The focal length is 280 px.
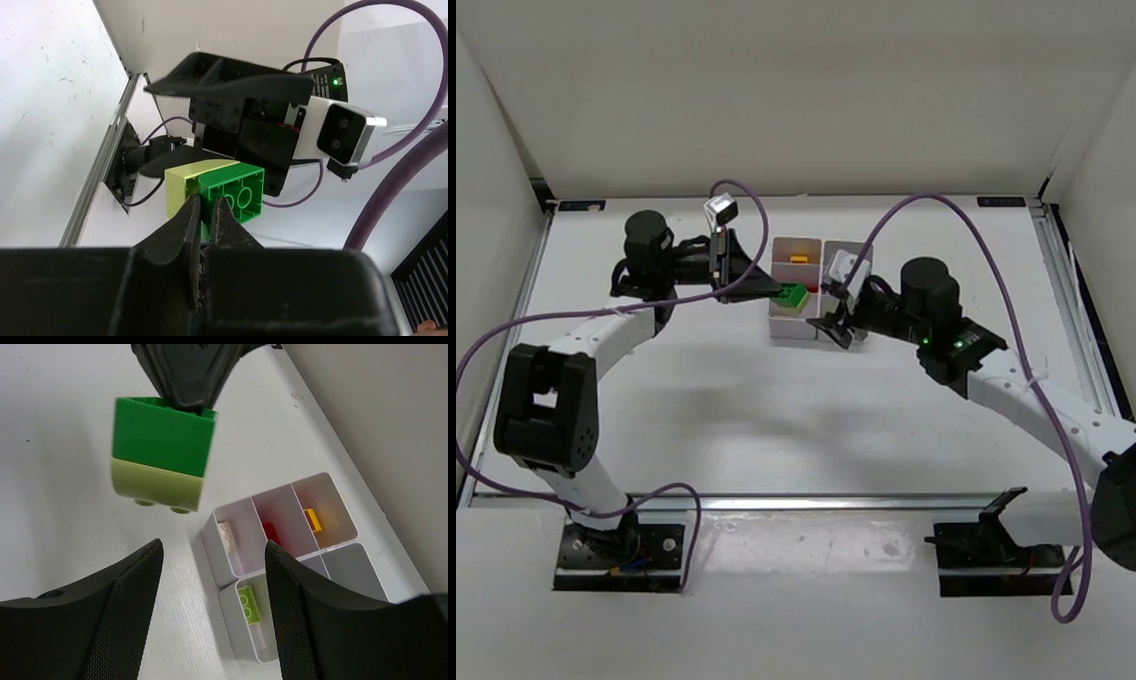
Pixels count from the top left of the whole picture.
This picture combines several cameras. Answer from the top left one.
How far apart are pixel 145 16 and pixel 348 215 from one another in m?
1.63

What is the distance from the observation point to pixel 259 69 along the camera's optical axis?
0.21 m

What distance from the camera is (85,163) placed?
19.67 inches

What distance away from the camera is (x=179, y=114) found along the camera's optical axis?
924mm

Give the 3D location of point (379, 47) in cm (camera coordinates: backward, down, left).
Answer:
(-79.4, -35.9, -47.1)

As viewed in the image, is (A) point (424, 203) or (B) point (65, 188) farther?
(A) point (424, 203)

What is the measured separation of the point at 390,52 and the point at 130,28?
0.75 meters

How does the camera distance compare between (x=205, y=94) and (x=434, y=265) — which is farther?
(x=434, y=265)

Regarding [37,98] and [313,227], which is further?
[313,227]

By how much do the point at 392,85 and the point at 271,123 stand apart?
0.87 metres

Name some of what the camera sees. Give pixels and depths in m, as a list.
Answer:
- green lego [237,196]: 0.156 m

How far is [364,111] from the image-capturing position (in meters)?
0.21

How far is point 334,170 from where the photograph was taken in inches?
9.06

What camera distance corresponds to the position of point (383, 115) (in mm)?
975

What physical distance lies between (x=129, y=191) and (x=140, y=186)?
0.233 ft

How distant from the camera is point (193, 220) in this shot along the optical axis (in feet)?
0.36

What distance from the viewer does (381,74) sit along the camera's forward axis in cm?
85.7

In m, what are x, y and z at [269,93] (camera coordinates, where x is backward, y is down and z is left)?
(-0.203, -0.057, -0.037)
